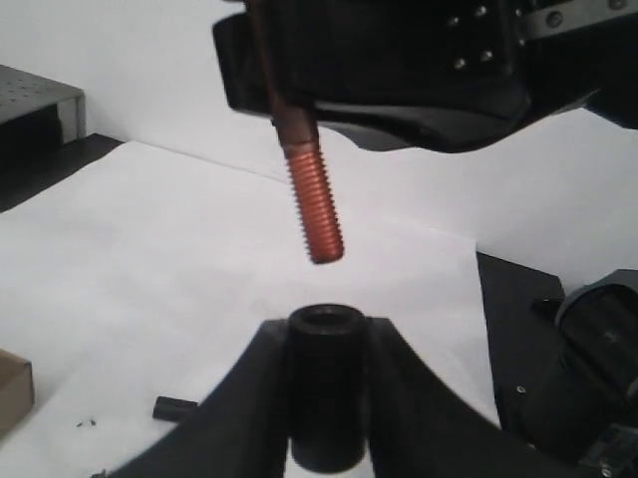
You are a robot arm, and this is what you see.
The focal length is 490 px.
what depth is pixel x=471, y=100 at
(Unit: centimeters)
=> 12.5 centimeters
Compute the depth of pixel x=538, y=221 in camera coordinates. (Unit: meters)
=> 0.724 meters
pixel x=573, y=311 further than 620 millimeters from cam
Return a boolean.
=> False
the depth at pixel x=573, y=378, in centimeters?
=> 38.7 centimeters
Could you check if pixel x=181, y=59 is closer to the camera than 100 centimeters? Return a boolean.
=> True
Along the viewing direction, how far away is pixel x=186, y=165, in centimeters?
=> 81.2 centimeters
